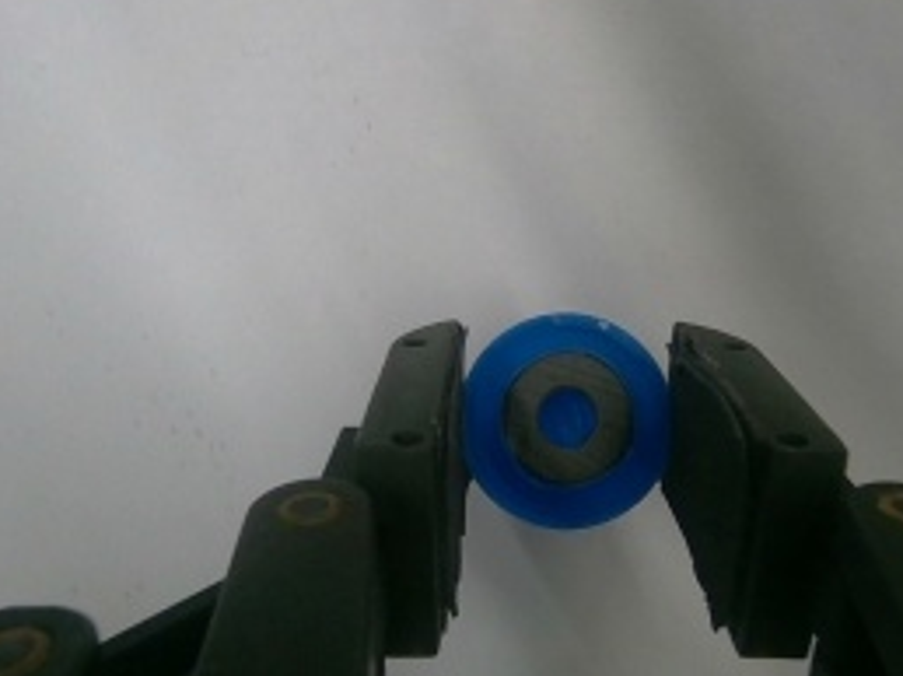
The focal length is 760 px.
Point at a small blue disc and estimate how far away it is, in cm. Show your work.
Pixel: (565, 387)
Edge pixels: (567, 313), (567, 527)
Size in the image = 527 - 313 = 214 px
Actual size ~ 2.5 cm
Depth = focal length * actual size / size in the image = 760 * 2.5 / 214 = 8.9 cm
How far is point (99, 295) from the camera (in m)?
0.13
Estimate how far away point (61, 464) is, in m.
0.13
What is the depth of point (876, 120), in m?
0.14
